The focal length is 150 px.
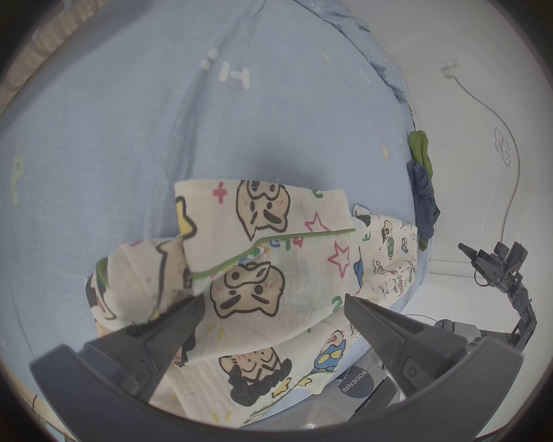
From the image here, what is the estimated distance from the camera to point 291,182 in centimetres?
13.1

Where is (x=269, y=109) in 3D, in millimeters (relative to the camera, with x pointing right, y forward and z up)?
(-6, 120, 100)

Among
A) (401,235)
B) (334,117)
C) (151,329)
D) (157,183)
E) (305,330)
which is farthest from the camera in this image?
(401,235)

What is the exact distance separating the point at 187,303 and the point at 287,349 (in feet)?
0.229

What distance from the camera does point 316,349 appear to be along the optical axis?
0.333 feet

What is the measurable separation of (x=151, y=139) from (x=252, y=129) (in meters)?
0.074

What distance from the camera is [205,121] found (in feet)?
0.300

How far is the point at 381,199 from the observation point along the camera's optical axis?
24.0cm

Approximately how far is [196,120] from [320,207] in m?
0.116

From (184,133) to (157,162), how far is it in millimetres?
26

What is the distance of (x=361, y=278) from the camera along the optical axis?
12.7 cm

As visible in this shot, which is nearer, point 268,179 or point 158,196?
point 158,196

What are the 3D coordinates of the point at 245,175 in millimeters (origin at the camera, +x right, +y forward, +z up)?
(-22, 109, 34)

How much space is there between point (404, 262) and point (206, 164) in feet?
1.122

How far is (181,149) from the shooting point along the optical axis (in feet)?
0.275

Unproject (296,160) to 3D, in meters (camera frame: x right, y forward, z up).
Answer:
(0.018, 0.135, 0.055)

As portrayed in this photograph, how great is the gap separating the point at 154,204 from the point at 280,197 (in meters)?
0.081

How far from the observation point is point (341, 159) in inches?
6.86

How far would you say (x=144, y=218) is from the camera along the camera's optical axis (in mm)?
73

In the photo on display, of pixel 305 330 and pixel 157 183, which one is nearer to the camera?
pixel 157 183

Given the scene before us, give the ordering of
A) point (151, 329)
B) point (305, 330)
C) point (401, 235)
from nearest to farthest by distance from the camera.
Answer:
point (151, 329) < point (305, 330) < point (401, 235)

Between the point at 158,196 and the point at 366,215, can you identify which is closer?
the point at 158,196

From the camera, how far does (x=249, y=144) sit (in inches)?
4.34
